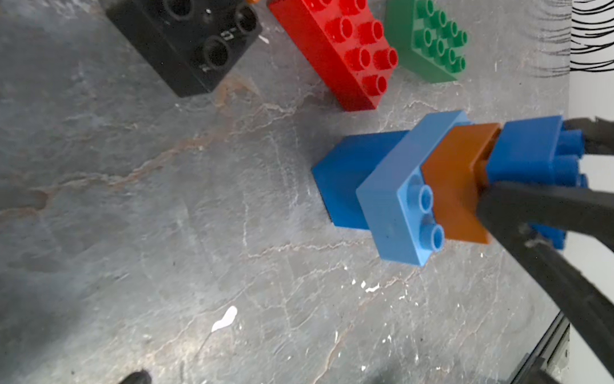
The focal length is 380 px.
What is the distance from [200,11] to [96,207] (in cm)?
6.2

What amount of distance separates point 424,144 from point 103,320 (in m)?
0.123

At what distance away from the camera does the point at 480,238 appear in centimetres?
13.9

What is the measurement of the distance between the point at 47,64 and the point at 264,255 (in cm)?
9.7

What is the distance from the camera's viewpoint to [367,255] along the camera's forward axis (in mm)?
217

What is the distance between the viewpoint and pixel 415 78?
243 mm

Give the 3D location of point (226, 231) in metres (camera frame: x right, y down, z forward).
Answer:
(-0.030, 0.014, 0.150)

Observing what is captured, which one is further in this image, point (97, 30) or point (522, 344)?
point (522, 344)

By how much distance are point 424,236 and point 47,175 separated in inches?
4.67

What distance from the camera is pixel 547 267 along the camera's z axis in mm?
116

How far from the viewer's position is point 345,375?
0.687ft

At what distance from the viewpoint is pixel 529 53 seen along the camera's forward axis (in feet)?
1.375

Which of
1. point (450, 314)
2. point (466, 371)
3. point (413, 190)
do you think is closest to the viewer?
point (413, 190)

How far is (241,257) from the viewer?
0.156 meters

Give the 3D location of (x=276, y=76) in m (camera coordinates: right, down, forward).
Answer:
(-0.012, -0.046, 0.161)

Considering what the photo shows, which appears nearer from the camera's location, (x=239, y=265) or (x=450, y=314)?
(x=239, y=265)

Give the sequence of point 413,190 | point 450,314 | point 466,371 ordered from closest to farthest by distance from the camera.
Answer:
point 413,190, point 450,314, point 466,371

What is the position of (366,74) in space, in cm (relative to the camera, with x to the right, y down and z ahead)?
(2.8, -5.2, 17.6)

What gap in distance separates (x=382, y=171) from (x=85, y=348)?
4.32 inches

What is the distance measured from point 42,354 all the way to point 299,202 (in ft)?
0.331

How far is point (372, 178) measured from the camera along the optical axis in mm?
145

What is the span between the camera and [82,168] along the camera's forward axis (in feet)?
0.375

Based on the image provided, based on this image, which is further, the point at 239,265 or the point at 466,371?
the point at 466,371
